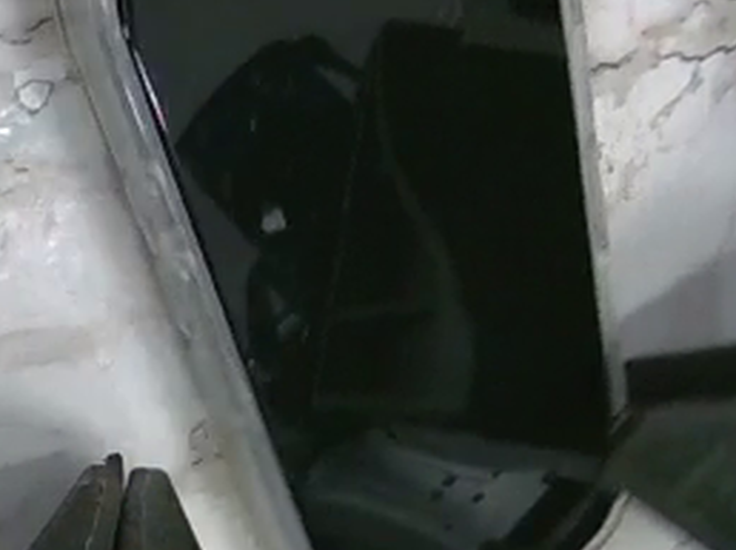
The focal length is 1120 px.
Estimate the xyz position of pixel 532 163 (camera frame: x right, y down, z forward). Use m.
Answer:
(0.024, -0.017, 0.177)

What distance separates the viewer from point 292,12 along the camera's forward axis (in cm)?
14.0

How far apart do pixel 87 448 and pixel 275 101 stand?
2.06 inches

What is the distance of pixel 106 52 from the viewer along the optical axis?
0.125 meters

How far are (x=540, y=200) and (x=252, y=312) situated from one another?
2.19 inches

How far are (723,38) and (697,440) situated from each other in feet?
0.265

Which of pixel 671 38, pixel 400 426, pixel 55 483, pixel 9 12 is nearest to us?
pixel 9 12

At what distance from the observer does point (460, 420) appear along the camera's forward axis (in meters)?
0.182

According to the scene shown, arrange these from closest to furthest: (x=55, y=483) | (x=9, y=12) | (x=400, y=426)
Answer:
(x=9, y=12) → (x=55, y=483) → (x=400, y=426)

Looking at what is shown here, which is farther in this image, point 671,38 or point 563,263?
point 671,38

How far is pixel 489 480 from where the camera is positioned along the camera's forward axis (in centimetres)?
19.2

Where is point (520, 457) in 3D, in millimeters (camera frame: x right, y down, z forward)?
(25, 31, 197)

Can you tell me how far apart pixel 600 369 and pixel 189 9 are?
0.108 meters

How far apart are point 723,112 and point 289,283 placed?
0.382 ft

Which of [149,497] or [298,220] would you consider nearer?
[149,497]

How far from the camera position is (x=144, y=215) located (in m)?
0.140

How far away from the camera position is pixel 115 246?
0.142 m

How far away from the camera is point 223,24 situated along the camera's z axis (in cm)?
13.3

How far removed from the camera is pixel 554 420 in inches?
7.89

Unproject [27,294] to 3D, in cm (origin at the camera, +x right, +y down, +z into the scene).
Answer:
(-4.2, 0.2, 13.4)

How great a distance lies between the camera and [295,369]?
156mm

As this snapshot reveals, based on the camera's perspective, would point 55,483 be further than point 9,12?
Yes

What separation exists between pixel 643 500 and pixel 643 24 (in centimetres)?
8.2
